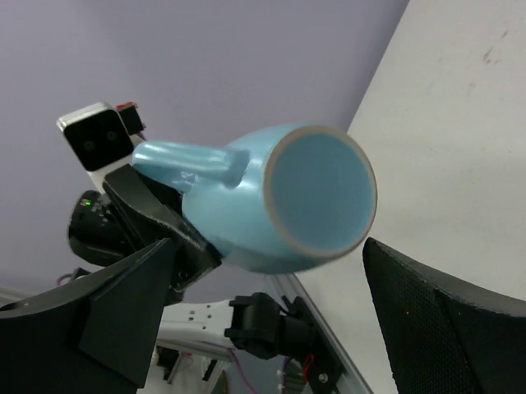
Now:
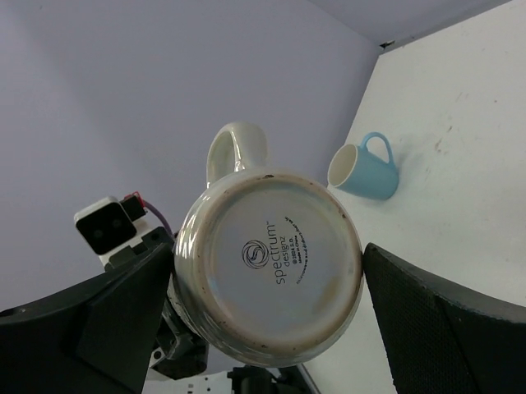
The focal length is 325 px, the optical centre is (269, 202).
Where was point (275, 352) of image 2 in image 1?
moved
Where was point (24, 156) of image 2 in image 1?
[30, 64]
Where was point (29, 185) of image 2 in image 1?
[35, 97]
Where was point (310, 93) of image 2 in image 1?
[339, 18]
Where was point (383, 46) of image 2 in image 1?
out of view
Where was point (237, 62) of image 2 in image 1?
out of view
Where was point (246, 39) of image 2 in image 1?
out of view
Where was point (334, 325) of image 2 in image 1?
moved
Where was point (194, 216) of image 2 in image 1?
moved
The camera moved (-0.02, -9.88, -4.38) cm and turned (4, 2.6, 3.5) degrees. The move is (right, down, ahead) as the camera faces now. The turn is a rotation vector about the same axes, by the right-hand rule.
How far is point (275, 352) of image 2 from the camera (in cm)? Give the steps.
Match in image 1: it moved, so can't triangulate
Depth ≈ 11.7 cm
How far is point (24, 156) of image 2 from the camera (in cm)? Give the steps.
Match in image 1: (30, 64)
Lens distortion: small
Without the rotation = (30, 64) rotated by (-4, -2.6, -3.5) degrees = (6, 101)
Disparity in y = 101 - 156 = -55 px
Pixels from centre = 101 - 202 = -101 px
Depth = (focal length × move down - pixels from centre × move ahead) / disparity = (325 × (-9.88) - (-101) × (-4.38)) / (-55) = (-3211 - 442.38) / (-55) = -3653.38 / (-55) = 66.4 cm
